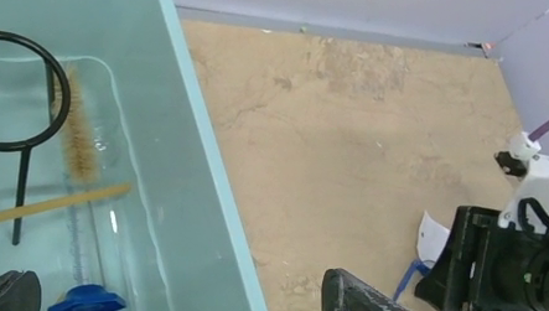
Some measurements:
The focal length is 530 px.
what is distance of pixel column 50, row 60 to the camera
About 32.9 centimeters

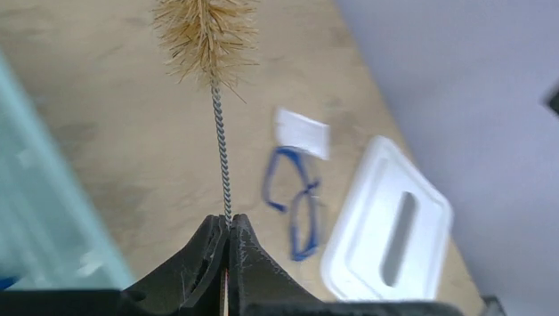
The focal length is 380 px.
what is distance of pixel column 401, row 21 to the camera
About 67.2 centimeters

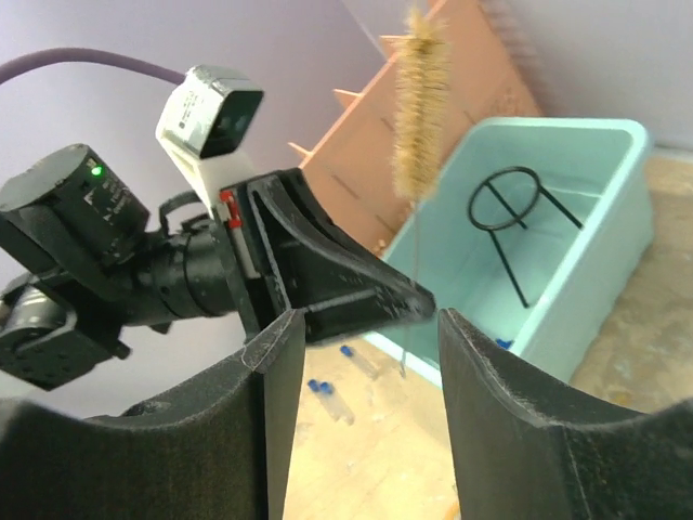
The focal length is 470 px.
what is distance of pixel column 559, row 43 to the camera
About 50.6 centimeters

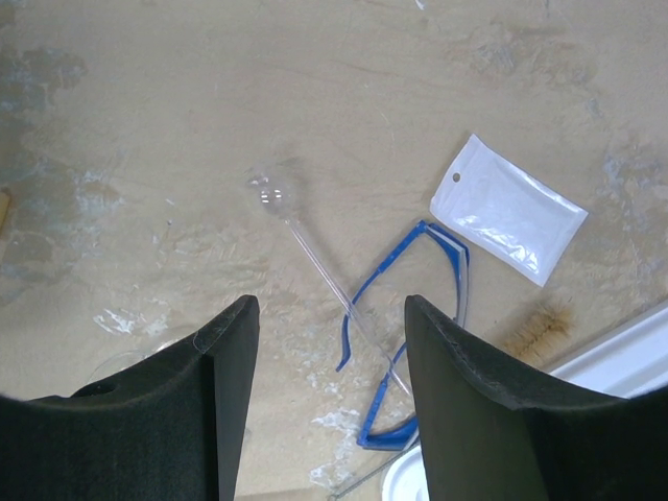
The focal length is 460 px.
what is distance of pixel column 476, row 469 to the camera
About 7.4 centimeters

